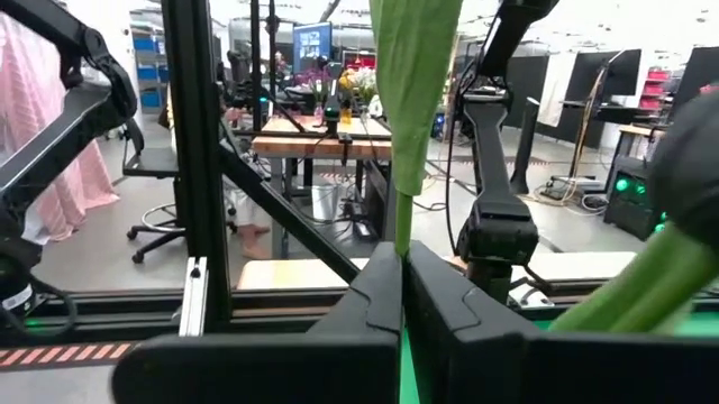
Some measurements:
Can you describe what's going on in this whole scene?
A black gripper is holding something soft and green upright in a busy workshop or lab. Black robot arms and metal framing surround it, with a wooden-topped table, flowers, monitors and shelves in the background. Pink fabric hangs on the left, and a red-and-white striped strip runs along the floor.
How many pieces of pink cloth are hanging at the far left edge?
There is one pink cloth hanging there.
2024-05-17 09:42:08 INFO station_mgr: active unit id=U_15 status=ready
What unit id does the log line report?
U_15
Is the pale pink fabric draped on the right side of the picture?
No, it's on the left.
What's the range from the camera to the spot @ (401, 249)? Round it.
about 10 cm
